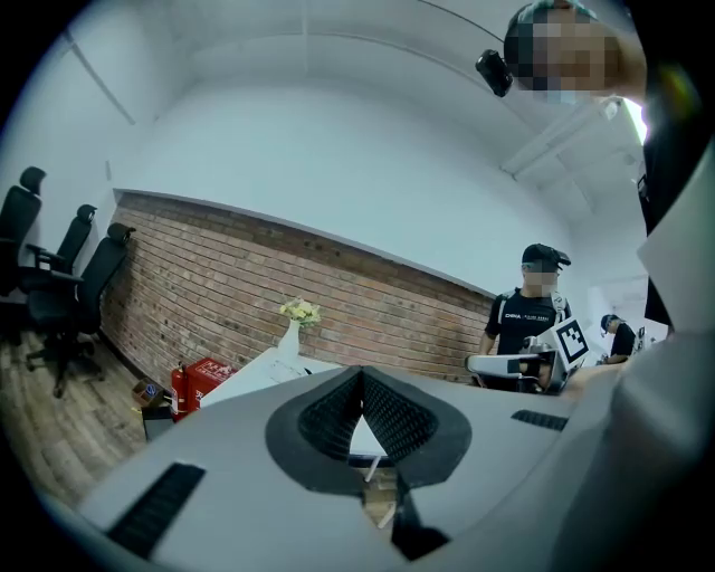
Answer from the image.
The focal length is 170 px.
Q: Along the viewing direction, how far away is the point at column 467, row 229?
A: 38.9 in
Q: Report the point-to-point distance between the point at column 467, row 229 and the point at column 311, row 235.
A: 39.9 in
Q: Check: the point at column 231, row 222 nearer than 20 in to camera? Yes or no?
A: no
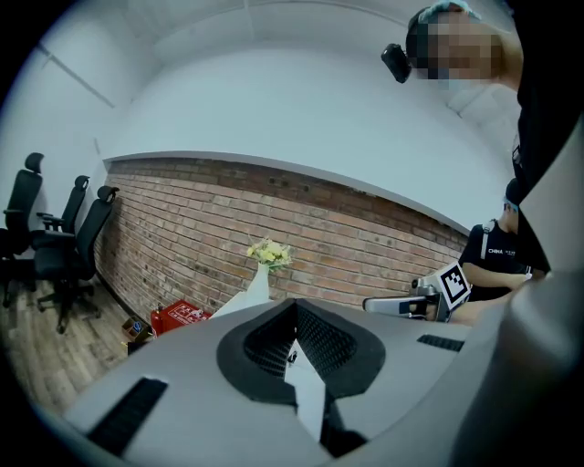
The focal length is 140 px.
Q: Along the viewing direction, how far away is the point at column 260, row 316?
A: 2.9 in
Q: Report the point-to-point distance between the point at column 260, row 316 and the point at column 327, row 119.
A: 33.7 in
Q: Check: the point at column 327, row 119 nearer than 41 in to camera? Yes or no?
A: yes
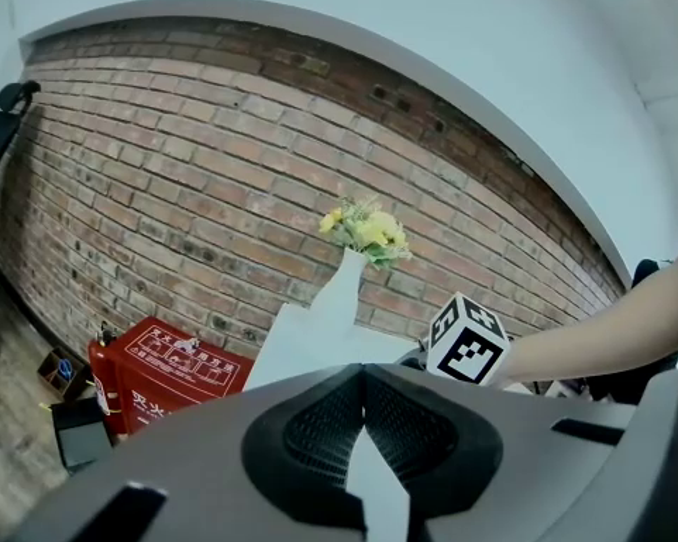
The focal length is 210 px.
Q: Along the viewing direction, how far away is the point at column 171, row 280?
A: 21.1 in
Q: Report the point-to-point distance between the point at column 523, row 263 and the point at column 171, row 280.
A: 44.8 in
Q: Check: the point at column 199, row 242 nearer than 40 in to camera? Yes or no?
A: yes
